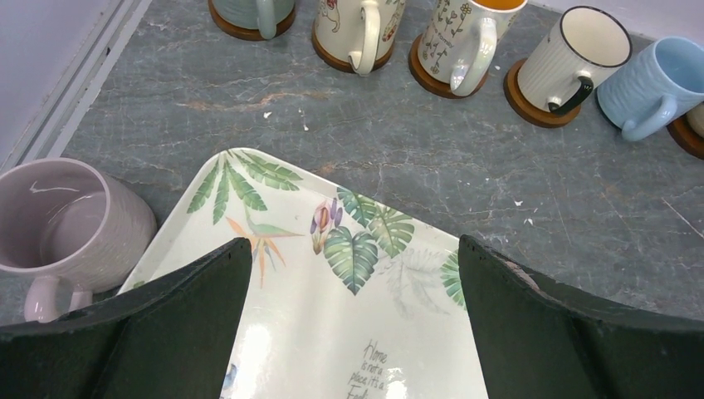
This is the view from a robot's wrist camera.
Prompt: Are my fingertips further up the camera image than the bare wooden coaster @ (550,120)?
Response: No.

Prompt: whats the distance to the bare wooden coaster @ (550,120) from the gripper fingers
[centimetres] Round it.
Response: That's about 43 centimetres.

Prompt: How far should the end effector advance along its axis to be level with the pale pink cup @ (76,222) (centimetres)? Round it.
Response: It's 12 centimetres.

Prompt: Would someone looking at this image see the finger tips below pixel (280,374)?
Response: No.

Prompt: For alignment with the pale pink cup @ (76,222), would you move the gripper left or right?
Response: Confirmed: left.

